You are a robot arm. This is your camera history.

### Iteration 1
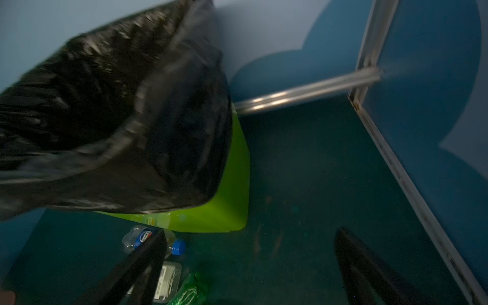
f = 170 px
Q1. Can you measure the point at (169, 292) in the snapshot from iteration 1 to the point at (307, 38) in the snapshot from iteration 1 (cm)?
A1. 63

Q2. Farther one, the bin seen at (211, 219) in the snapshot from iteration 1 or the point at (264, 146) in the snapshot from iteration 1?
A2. point at (264, 146) in the snapshot from iteration 1


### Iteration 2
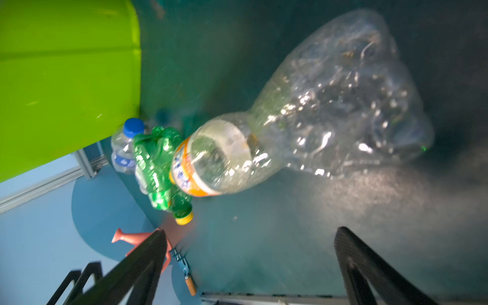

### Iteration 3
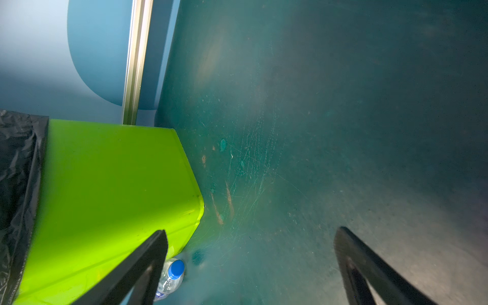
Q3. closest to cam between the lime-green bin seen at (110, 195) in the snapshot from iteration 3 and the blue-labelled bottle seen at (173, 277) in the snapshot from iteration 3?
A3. lime-green bin


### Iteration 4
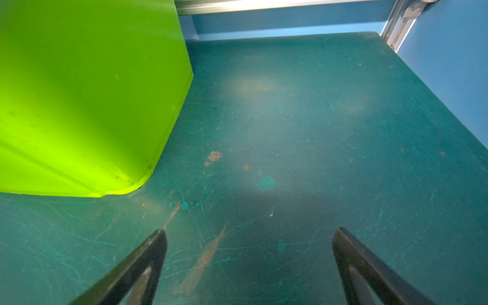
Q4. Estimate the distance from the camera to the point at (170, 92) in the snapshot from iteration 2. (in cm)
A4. 22

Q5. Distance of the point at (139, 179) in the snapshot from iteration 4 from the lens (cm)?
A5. 18

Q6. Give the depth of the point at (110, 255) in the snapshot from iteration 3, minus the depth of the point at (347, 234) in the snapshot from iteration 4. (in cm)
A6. 15

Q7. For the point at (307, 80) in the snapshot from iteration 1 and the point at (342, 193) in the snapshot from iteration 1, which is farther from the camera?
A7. point at (307, 80) in the snapshot from iteration 1

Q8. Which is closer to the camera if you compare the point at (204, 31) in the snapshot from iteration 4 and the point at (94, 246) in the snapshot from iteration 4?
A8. point at (94, 246) in the snapshot from iteration 4

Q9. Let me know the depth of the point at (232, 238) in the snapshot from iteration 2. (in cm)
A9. 28

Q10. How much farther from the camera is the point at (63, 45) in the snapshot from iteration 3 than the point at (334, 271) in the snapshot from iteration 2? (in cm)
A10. 18

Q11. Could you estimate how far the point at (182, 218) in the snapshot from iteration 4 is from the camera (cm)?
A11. 16

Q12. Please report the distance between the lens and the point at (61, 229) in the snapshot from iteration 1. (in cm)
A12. 56

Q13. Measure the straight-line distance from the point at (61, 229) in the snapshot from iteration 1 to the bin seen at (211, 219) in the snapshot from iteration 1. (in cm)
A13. 61

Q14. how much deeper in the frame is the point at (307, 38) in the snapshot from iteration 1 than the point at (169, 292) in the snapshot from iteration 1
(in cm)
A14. 9

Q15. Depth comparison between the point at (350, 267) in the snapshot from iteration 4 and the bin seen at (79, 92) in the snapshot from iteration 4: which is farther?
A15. bin seen at (79, 92) in the snapshot from iteration 4

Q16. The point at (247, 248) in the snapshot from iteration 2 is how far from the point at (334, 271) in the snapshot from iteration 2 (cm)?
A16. 13

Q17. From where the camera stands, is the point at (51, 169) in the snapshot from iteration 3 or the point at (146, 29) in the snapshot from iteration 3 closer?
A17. point at (51, 169) in the snapshot from iteration 3

